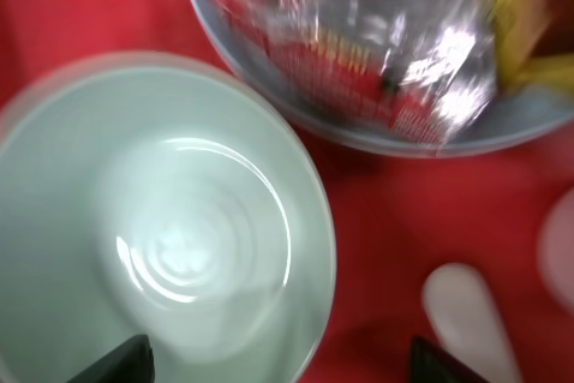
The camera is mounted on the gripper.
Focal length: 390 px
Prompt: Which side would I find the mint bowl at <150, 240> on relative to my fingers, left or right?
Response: left

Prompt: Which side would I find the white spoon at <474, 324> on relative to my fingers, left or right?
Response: right

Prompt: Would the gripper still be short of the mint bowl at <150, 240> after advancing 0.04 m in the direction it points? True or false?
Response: true

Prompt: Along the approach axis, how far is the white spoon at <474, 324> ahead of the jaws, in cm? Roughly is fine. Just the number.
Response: 4

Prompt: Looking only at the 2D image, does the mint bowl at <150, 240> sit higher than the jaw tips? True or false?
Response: true

